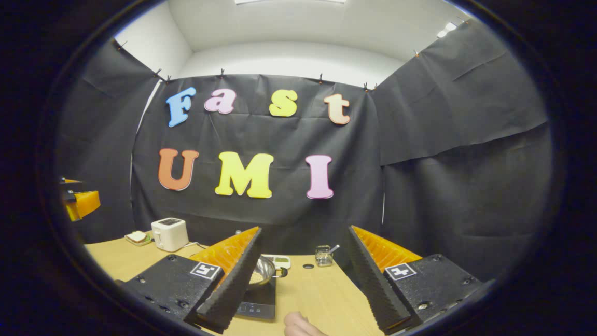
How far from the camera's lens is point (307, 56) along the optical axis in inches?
61.06

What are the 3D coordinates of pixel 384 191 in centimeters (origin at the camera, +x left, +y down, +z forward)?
(-56.9, 17.7, 99.9)

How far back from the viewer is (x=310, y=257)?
0.773m

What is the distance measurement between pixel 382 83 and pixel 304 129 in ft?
2.483

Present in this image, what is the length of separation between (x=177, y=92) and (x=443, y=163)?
6.161 ft

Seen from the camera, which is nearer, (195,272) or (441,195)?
(195,272)

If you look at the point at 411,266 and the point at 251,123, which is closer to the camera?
the point at 411,266

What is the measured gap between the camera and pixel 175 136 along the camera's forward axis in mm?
918

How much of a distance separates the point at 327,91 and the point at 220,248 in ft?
4.451

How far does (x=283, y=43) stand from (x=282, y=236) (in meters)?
2.452

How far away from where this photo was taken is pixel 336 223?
0.978m

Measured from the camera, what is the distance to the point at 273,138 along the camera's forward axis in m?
1.077

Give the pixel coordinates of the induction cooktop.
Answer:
(257, 302)

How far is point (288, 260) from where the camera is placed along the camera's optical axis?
72.3cm

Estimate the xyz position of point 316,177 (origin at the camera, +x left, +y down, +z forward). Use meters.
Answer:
(-0.109, 0.064, 1.027)

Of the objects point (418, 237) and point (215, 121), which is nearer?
point (418, 237)

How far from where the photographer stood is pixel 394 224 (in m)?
0.827

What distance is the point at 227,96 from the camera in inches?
41.71

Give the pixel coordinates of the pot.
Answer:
[261,270]
